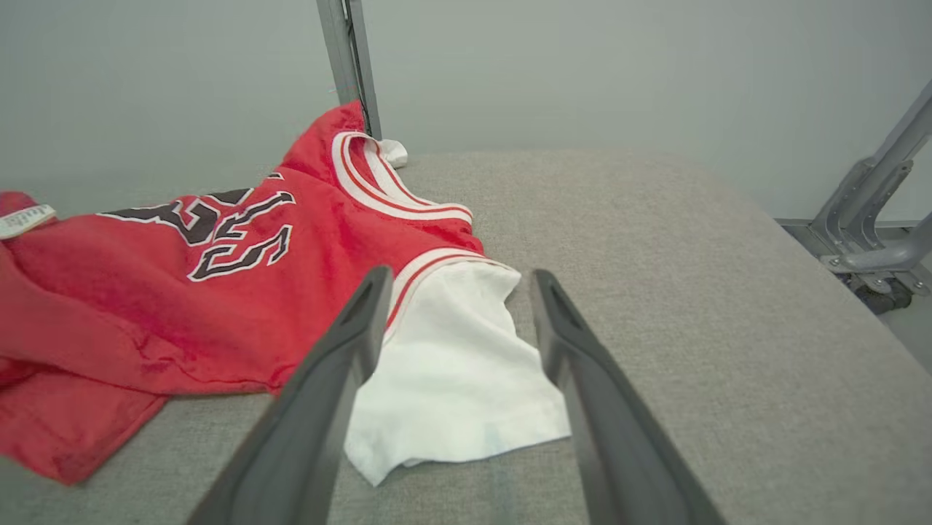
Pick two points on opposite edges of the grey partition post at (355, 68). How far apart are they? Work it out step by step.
Physical span ≈ 6.4 cm
Edges: (332, 72), (370, 66)
Apparent span = sqrt((370 - 332)^2 + (72 - 66)^2) = 38 px
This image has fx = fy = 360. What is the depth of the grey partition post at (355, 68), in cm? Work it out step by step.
Distance = focal length * physical span / apparent span = 360 * 6.4 / 38 = 60.6 cm
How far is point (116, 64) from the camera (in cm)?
54.8
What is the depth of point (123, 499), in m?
0.146
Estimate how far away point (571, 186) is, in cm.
33.1
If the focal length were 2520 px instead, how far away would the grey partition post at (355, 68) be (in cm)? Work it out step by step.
Distance = focal length * physical span / apparent span = 2520 * 6.4 / 38 = 424.4 cm
